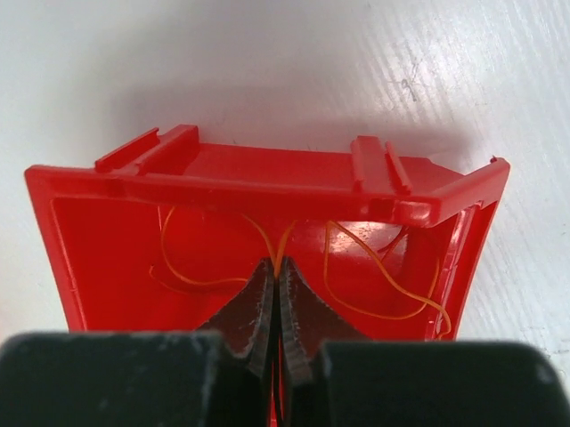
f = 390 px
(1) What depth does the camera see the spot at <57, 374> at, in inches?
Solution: ~1.2 inches.
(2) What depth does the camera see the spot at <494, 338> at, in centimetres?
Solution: ~23.3 centimetres.
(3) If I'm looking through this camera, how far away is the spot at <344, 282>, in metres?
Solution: ~0.221 metres.
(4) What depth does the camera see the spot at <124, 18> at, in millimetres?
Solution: ~180 millimetres.
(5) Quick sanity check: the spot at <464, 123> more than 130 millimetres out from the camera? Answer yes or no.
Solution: Yes.
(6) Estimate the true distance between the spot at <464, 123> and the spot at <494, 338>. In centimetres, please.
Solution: ~13.7 centimetres.
